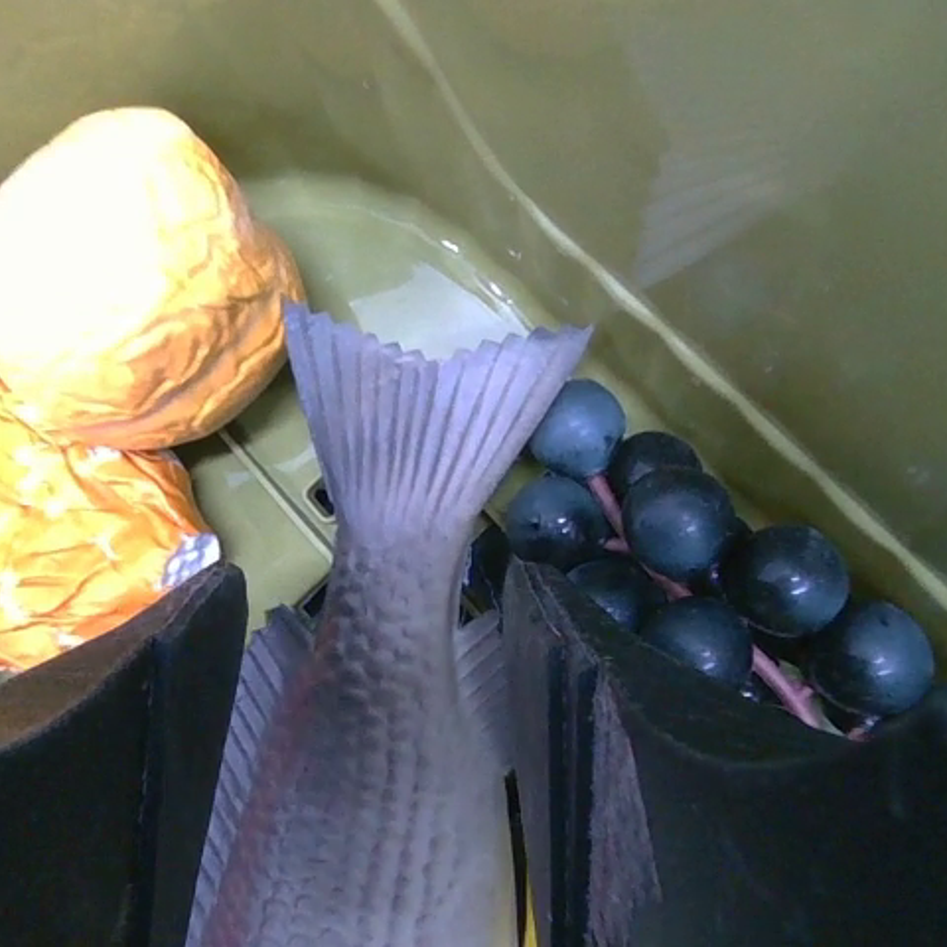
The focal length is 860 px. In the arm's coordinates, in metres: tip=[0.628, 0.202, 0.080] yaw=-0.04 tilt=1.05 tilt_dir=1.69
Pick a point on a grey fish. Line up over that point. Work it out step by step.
Grey fish: pixel (358, 847)
Spot straight below the gripper: (372, 580)
Error right in the picture ≈ -0.001 m
Error up in the picture ≈ -0.044 m
Picture right, in the arm's axes = (cos(yaw), sin(yaw)) = (cos(-0.04), sin(-0.04)) = (0.999, -0.040)
Picture up, in the arm's axes = (-sin(yaw), cos(yaw)) = (0.040, 0.999)
Move = error right × picture right + error up × picture up = -0.001 × (0.999, -0.040) + (-0.044) × (0.040, 0.999) = (-0.003, -0.044) m
Goal = tip + move = (0.628, 0.202) + (-0.003, -0.044) = (0.625, 0.158) m
Distance to move = √((-0.003)² + (-0.044)²) = 0.044 m
Lined up already (within 0.02 m)? 0.044 ≥ 0.02, so no
